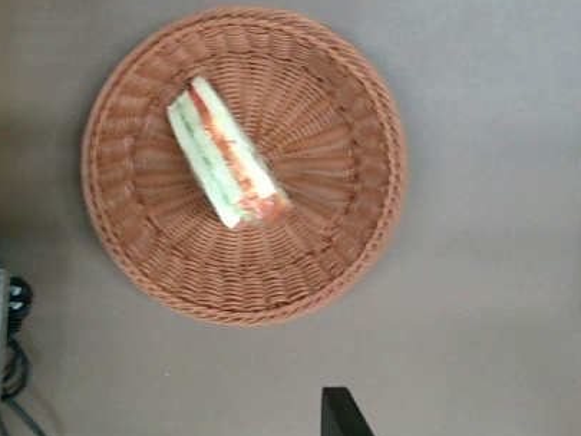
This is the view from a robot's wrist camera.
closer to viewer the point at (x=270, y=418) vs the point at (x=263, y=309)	point at (x=263, y=309)
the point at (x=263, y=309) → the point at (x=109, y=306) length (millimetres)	171
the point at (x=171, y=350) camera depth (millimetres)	602
